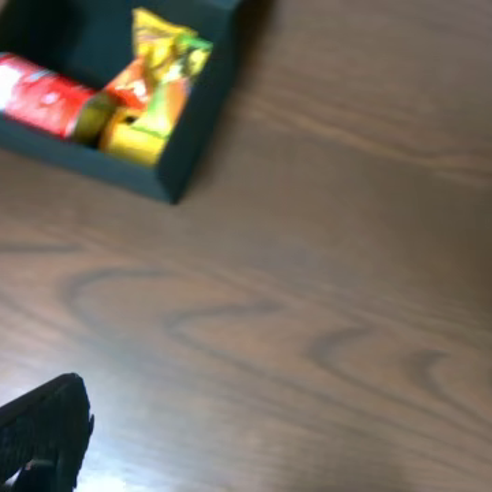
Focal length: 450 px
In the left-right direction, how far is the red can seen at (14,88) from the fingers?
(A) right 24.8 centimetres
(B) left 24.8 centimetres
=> (B)
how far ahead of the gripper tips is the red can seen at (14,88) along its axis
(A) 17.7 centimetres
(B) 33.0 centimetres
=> (B)
